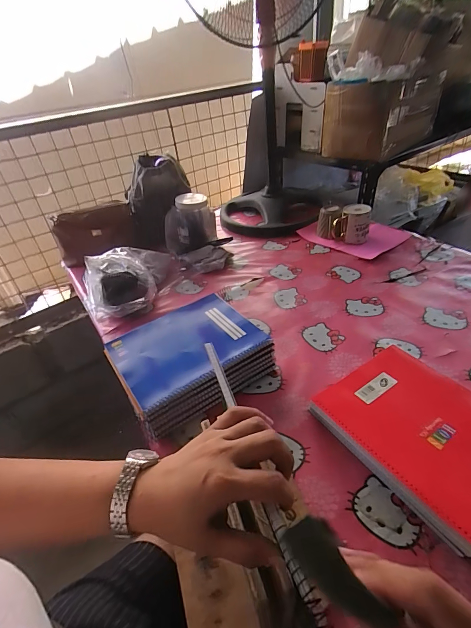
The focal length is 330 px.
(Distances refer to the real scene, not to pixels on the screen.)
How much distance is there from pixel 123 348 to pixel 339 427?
399mm

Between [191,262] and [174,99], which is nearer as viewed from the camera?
[191,262]

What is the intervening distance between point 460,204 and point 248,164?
0.915 meters

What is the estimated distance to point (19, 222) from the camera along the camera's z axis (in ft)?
3.315

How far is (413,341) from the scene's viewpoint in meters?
0.649

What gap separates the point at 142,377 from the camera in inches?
22.18

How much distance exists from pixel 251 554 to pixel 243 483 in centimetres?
4.7

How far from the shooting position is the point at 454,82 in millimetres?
1169

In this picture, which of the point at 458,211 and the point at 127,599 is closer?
the point at 127,599

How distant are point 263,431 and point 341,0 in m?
2.828

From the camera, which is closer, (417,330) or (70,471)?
(70,471)

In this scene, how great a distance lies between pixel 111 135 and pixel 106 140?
0.077 feet

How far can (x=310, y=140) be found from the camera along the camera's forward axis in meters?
1.231

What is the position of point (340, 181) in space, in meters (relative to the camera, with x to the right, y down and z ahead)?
(0.512, -0.646, 1.607)

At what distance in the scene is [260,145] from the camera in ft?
4.353

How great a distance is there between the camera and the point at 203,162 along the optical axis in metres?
1.275

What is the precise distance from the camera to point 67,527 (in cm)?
26.7

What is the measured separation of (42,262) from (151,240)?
0.378 m

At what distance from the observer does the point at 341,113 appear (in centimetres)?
101.1

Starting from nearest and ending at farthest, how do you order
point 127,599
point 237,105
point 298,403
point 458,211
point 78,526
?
point 78,526 < point 127,599 < point 298,403 < point 237,105 < point 458,211

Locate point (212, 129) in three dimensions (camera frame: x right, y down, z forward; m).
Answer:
(-0.085, -0.697, 1.245)

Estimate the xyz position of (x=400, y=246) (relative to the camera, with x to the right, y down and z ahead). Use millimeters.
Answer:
(466, -190, 926)

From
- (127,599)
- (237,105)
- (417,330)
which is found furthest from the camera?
(237,105)
